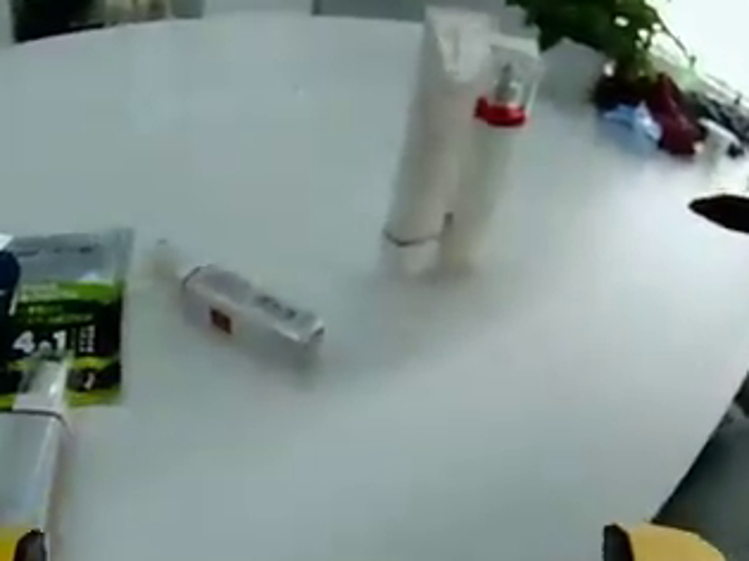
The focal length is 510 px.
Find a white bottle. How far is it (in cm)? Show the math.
Position in the image: (224, 303)
Edge pixels: (221, 332), (246, 278)
Apparent size = sqrt((246 - 221)^2 + (332 - 278)^2) = 60 px
Physical size ≈ 3.4 cm
Depth = focal length * physical size / apparent size = 510 * 3.4 / 60 = 28.9 cm
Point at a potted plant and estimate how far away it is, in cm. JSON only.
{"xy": [588, 8], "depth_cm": 70.8}
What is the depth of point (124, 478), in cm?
21.9
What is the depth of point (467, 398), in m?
0.280
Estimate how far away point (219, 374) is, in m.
0.273
